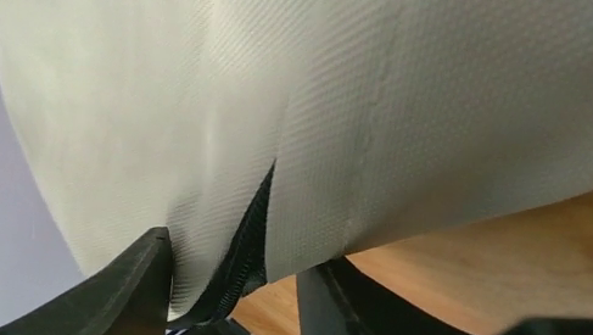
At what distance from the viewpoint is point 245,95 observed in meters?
0.101

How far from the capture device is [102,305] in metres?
0.086

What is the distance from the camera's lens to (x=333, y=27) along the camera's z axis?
7.5 cm

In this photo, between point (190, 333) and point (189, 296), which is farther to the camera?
point (190, 333)

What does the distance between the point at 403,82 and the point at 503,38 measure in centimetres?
1.4

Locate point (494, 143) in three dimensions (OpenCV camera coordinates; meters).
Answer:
(0.030, -0.004, 0.083)

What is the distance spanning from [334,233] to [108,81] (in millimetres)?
89

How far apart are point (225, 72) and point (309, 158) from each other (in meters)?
0.029

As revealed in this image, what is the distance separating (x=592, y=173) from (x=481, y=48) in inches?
1.18

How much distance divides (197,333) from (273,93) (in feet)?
1.327

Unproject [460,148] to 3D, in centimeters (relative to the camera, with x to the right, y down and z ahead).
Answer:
(2.5, -0.3, 8.4)

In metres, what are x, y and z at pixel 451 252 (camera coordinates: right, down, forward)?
(0.036, 0.020, 0.128)

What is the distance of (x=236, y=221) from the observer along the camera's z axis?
0.111 metres

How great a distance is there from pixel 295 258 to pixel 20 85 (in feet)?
0.513

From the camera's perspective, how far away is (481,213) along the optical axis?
9.9 centimetres

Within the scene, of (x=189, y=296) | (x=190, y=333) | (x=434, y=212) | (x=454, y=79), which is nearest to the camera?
(x=454, y=79)

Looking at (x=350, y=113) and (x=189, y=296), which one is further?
(x=189, y=296)

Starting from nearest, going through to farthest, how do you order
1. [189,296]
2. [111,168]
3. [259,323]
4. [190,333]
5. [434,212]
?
1. [434,212]
2. [189,296]
3. [111,168]
4. [259,323]
5. [190,333]

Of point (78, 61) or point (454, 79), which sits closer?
point (454, 79)

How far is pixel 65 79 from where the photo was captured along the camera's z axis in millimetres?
173

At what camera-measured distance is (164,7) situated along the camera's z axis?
12.1 cm

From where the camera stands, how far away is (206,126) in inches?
4.58

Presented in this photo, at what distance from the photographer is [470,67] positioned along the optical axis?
7.4 cm
